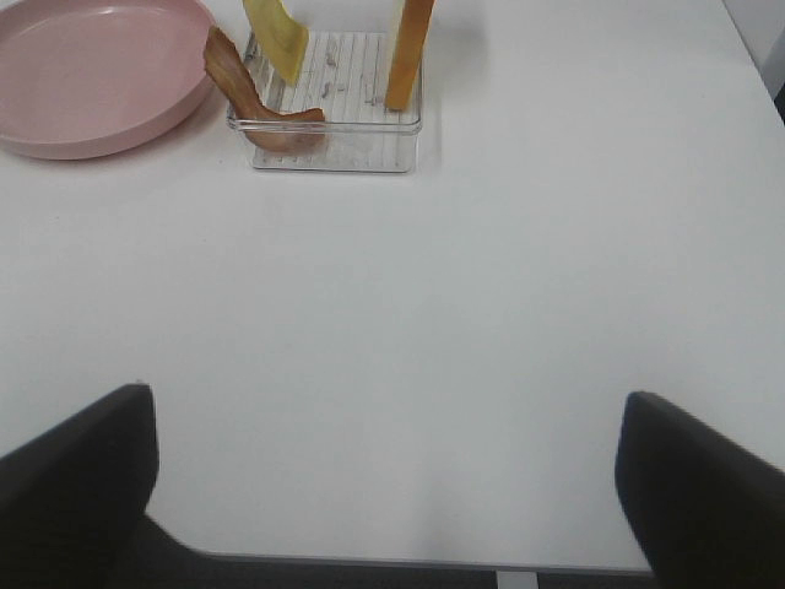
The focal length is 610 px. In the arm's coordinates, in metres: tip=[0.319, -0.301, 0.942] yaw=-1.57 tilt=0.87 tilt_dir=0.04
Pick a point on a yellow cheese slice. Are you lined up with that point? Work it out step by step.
Yellow cheese slice: pixel (282, 37)
Spot straight below the gripper: (406, 542)
Offset right in the image ≈ -0.092 m
Offset up in the image ≈ 0.377 m
Image right, in the arm's axes = (cos(yaw), sin(yaw)) = (cos(-1.57), sin(-1.57)) = (0.001, -1.000)
Image up, in the arm's axes = (-sin(yaw), cos(yaw)) = (1.000, 0.001)
Move = offset right × image right + offset up × image up = -0.092 × (0.001, -1.000) + 0.377 × (1.000, 0.001) = (0.377, 0.092) m
Goal = tip + move = (0.319, -0.301) + (0.377, 0.092) = (0.696, -0.209) m
Distance to move = √(0.377² + 0.092²) = 0.388 m
Lined up (within 0.02 m)? 0.388 ≥ 0.02, so no
